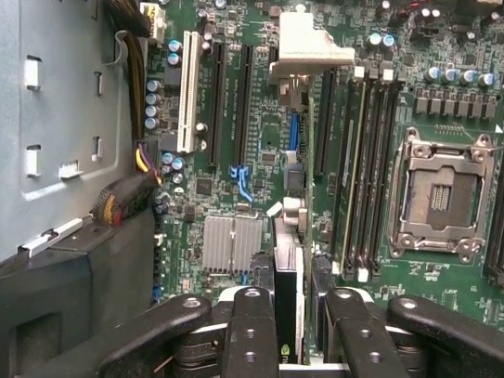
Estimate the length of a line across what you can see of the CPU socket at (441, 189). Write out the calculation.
Actual span ~ 8.4 cm
Edge pixels: (435, 251), (446, 143)
Span in pixels = sqrt((446 - 435)**2 + (251 - 143)**2) = 109 px
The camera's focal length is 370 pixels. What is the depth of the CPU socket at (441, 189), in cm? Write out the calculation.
Distance from the camera = focal length * actual span / span in pixels = 370 * 8.4 / 109 = 28.5 cm
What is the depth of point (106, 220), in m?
0.215
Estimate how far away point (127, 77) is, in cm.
25.7
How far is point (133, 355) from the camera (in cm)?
8.3
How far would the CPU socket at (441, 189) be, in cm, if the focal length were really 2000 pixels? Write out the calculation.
Distance from the camera = focal length * actual span / span in pixels = 2000 * 8.4 / 109 = 154.1 cm
